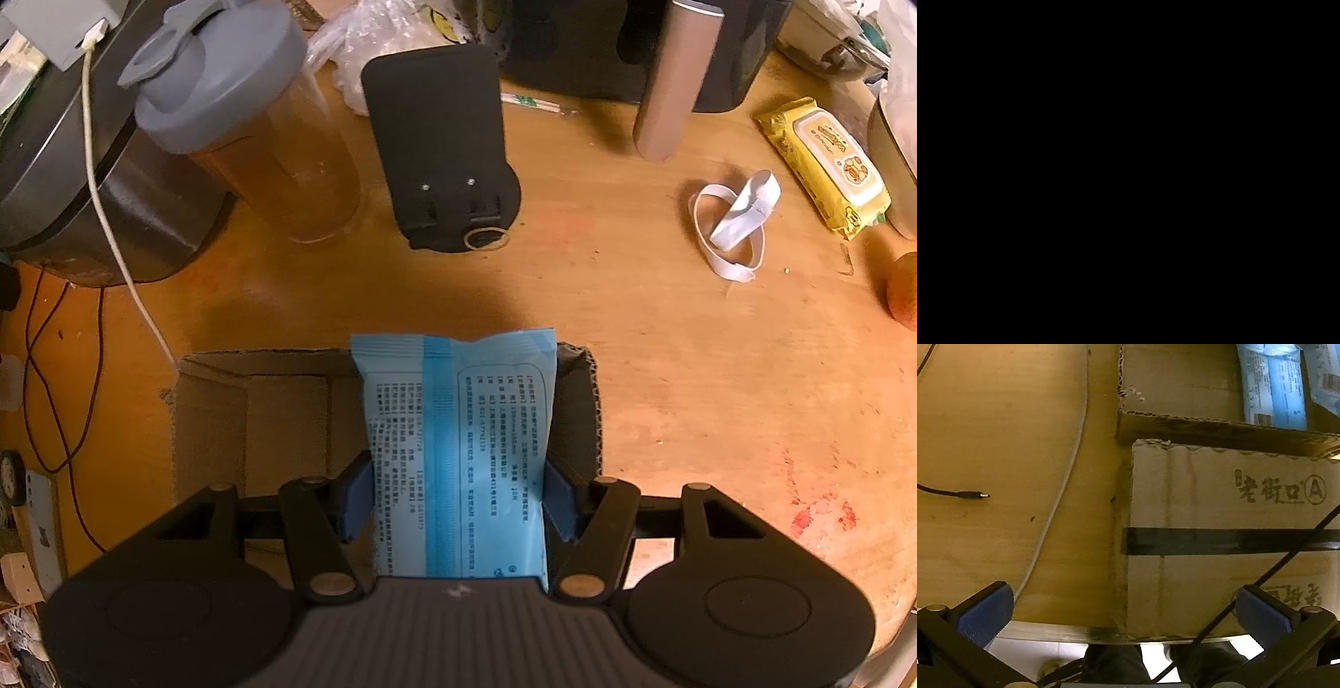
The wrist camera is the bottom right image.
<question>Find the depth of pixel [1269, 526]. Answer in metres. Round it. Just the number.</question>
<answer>0.23</answer>
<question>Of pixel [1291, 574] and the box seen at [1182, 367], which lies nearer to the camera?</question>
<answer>pixel [1291, 574]</answer>
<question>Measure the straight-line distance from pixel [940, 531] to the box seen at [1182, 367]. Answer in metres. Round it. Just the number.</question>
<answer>0.27</answer>
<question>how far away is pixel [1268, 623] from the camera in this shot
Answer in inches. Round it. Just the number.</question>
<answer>4</answer>
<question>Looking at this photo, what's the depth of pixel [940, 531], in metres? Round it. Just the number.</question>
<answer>0.29</answer>
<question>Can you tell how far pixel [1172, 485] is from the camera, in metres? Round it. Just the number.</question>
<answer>0.23</answer>
